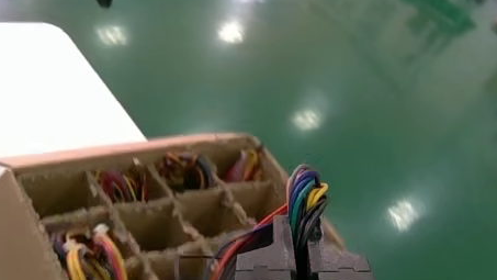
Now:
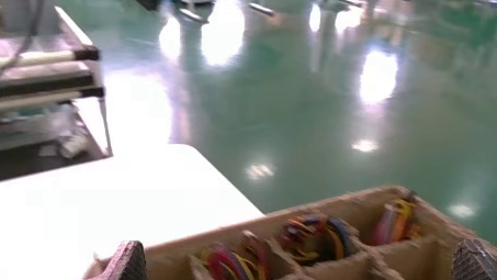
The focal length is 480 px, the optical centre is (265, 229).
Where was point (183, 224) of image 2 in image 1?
[56, 116]
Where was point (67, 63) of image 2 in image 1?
out of view
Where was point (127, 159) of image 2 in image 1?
out of view
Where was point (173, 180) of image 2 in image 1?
[45, 66]
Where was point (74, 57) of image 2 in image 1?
out of view
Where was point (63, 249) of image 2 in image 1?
out of view
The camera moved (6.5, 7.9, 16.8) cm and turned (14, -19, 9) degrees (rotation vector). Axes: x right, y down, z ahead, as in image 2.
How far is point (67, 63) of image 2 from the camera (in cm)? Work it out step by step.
Match in image 1: out of view, so can't triangulate
Depth by eye ≈ 145.0 cm
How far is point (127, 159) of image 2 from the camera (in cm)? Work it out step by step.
Match in image 1: out of view, so can't triangulate
Depth by eye ≈ 112.8 cm
